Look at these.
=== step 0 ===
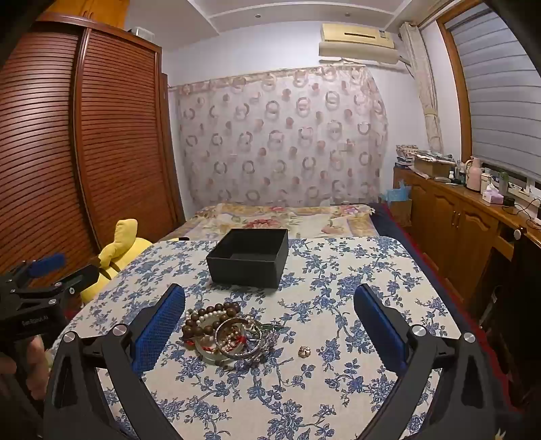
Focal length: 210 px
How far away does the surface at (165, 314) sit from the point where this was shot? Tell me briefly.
Close to 85 mm.
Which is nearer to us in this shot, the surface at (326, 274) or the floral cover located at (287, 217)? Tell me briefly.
The surface at (326, 274) is closer.
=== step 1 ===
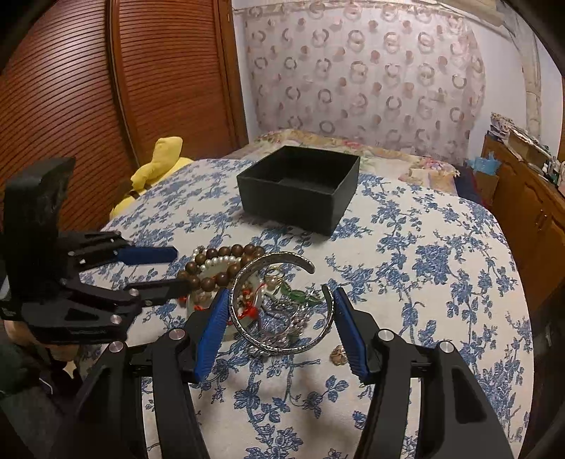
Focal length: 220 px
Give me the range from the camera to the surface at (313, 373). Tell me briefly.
The depth is 140 mm.
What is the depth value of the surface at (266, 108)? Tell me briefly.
2032 mm.
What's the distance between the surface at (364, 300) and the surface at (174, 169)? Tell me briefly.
The distance is about 728 mm.
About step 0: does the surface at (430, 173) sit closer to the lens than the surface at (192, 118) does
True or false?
True
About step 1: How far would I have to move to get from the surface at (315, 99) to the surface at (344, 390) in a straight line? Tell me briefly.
Around 2210 mm.
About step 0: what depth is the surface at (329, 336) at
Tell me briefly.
It's 245 mm away.
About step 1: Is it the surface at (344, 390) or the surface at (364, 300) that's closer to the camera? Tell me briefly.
The surface at (344, 390) is in front.
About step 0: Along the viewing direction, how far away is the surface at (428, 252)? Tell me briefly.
That's 1338 mm.
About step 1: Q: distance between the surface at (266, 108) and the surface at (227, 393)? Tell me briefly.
About 2424 mm, straight-line.
